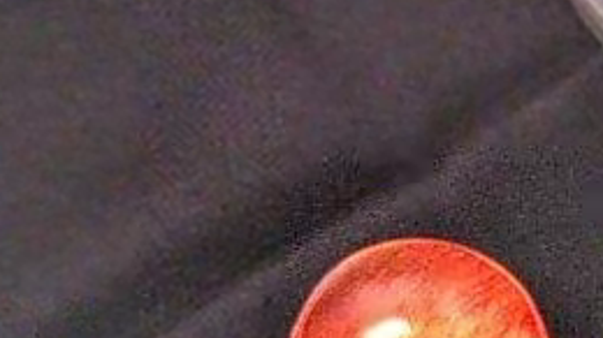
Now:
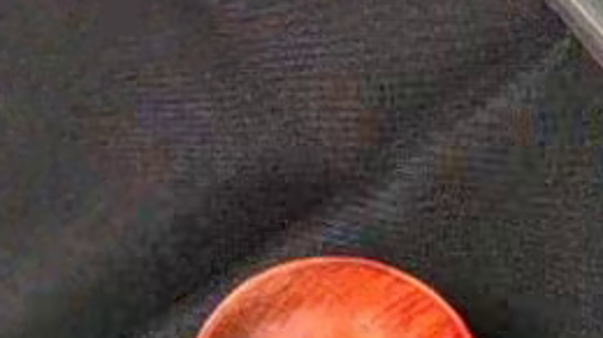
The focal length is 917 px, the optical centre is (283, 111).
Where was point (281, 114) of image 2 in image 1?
[355, 106]
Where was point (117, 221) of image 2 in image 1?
[212, 189]
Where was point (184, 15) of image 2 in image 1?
[273, 18]
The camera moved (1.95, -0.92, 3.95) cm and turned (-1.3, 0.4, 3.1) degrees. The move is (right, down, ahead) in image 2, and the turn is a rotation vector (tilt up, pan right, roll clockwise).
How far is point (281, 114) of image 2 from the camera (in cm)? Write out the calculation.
Same point in image 1: (355, 106)
Lens distortion: small
Without the rotation = (355, 106) rotated by (1.3, -0.4, -3.1) degrees = (348, 81)
Disparity in x = 348 - 281 = 67 px
Pixels from centre = 348 - 283 = 65 px
Depth = (focal length × move right - pixels from centre × move ahead) / disparity = (917 × 1.95 - 65 × 3.95) / 67 = (1788.15 - 256.75) / 67 = 1531.4 / 67 = 22.9 cm
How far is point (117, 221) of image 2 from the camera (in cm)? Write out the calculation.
Same point in image 1: (212, 189)
Lens distortion: small
Without the rotation = (212, 189) rotated by (1.3, -0.4, -3.1) degrees = (209, 172)
Disparity in x = 209 - 117 = 92 px
Pixels from centre = 209 - 283 = -74 px
Depth = (focal length × move right - pixels from centre × move ahead) / disparity = (917 × 1.95 - (-74) × 3.95) / 92 = (1788.15 - (-292.3)) / 92 = 2080.45 / 92 = 22.6 cm
